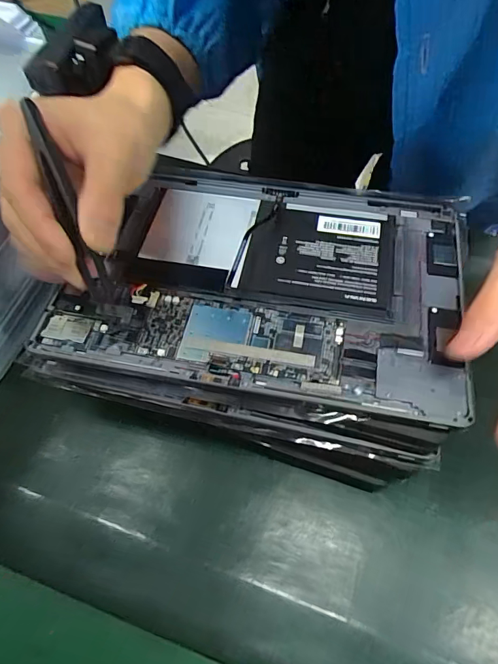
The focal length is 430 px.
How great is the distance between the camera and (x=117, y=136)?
0.234 metres

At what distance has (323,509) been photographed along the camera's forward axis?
28.6cm

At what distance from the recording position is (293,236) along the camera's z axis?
30.0 cm

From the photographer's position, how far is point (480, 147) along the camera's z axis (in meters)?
0.344

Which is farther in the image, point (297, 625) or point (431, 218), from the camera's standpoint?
point (431, 218)

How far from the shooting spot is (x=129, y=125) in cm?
24.4

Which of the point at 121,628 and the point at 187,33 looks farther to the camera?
the point at 187,33

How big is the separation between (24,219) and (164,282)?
0.091 meters

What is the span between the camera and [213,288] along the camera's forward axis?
278 millimetres

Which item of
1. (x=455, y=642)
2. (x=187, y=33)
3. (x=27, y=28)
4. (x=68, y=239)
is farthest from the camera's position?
(x=27, y=28)

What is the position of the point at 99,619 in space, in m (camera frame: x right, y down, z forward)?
(-0.089, 0.170, 0.251)

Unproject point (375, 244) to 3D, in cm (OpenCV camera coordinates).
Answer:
(8.7, -6.0, 29.4)

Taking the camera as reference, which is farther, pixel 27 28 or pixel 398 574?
pixel 27 28

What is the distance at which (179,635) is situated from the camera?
0.829 ft

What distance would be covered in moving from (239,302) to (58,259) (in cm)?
10.9

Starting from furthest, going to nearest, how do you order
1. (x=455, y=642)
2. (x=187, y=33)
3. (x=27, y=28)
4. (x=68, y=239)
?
1. (x=27, y=28)
2. (x=187, y=33)
3. (x=455, y=642)
4. (x=68, y=239)

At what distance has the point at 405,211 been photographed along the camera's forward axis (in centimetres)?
31.1

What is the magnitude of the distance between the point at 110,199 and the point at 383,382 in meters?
0.178

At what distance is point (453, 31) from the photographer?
0.220 meters

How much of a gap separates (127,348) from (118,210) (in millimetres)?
80

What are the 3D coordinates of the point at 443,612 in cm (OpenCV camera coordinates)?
(11.7, 16.9, 25.6)

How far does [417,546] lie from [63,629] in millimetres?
223

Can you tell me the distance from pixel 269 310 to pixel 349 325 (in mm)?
50
